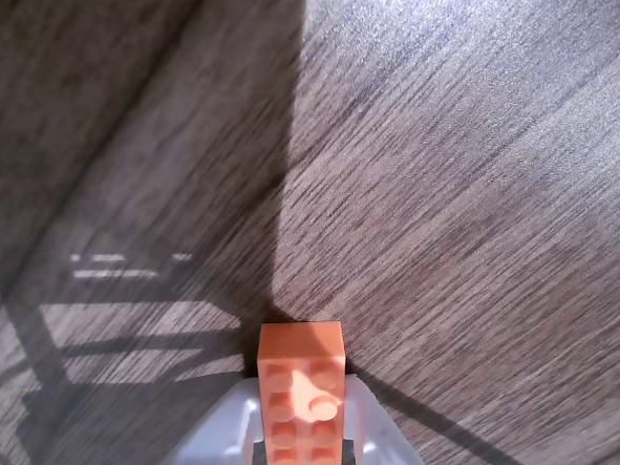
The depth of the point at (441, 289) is 7.9 cm.
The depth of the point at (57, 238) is 7.1 cm.
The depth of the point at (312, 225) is 7.2 cm.
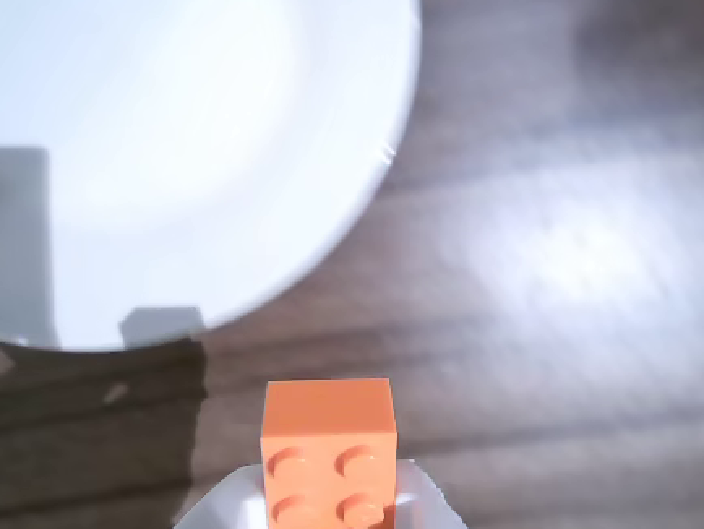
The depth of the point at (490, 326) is 18.4 cm.
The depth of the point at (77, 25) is 17.4 cm.
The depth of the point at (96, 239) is 16.2 cm.
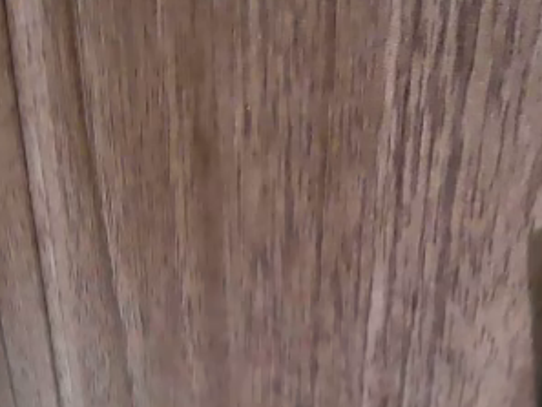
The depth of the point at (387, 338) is 12.5 cm.
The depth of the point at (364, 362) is 13.0 cm.
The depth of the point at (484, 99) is 10.7 cm.
